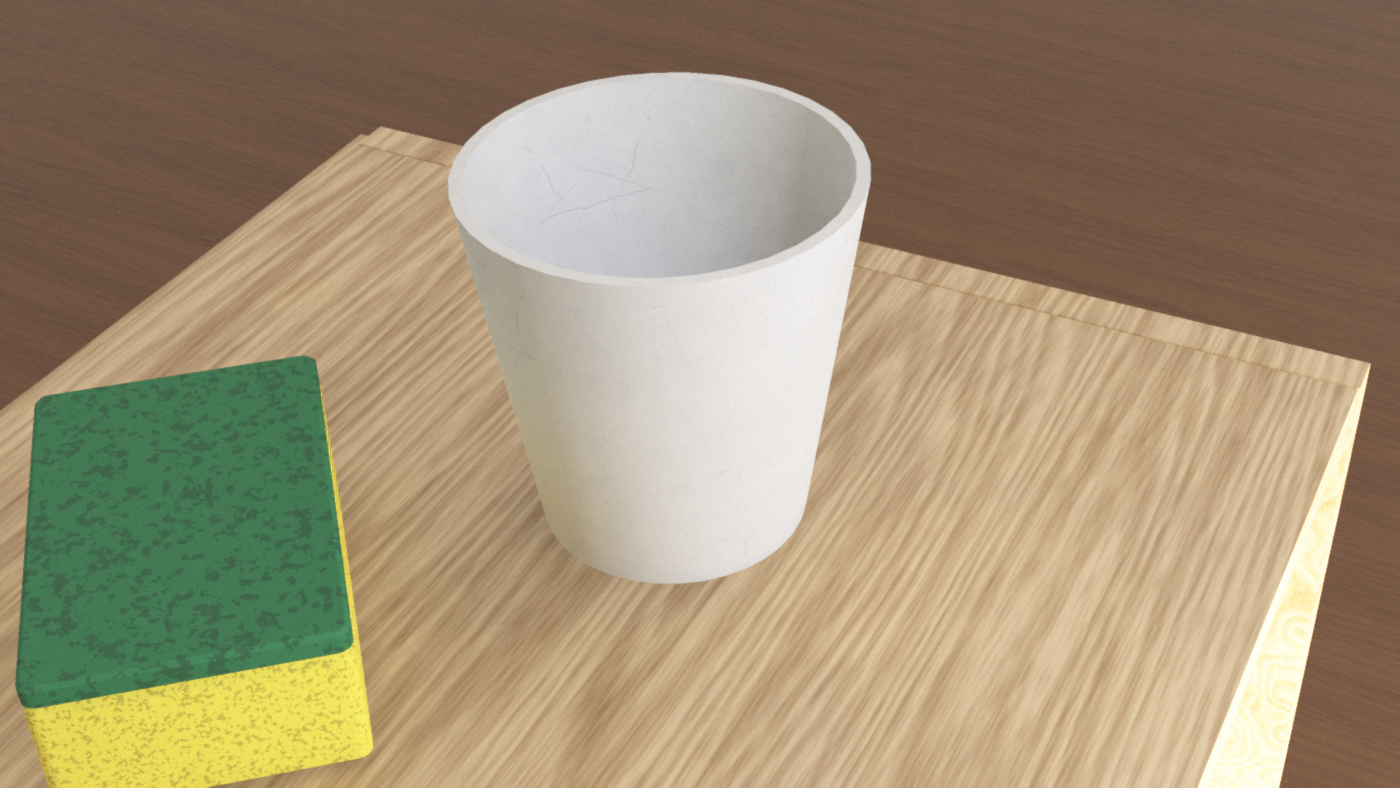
i need the depth for the sponge at column 188, row 583
Use inches. Format: JSON

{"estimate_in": 15.5}

Work out how far point column 373, row 505 is from the camera's viewpoint. Use inches. Format: JSON

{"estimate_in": 18.5}

what is distance between the cup at column 668, row 368 and the sponge at column 188, row 583
Use inches. Format: JSON

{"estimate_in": 4.2}

How far would I have to move to get from point column 976, row 45 to point column 1064, row 559 in a straight line in inches? Format: JSON

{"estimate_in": 66.3}

Could you tell me how far apart point column 373, row 505 and point column 349, row 607 really are in inches? Format: JSON

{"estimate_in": 2.9}

Quick one: depth of the cup at column 668, row 368 in inches? Format: JSON

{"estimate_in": 15.5}

